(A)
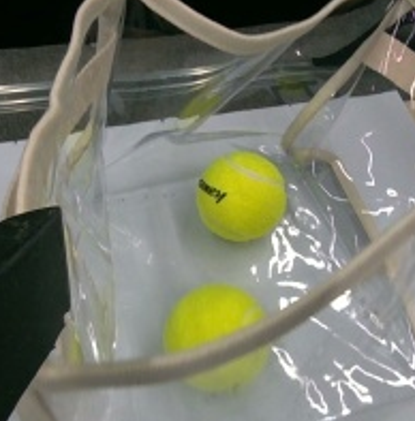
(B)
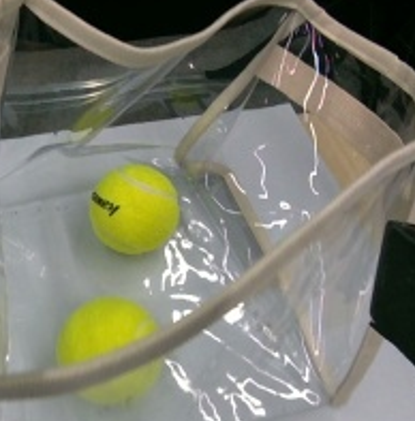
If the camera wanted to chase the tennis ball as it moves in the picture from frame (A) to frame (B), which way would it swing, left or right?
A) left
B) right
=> A) left
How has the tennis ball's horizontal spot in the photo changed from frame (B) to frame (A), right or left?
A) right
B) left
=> A) right
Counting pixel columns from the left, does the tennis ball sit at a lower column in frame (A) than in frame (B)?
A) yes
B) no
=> B) no
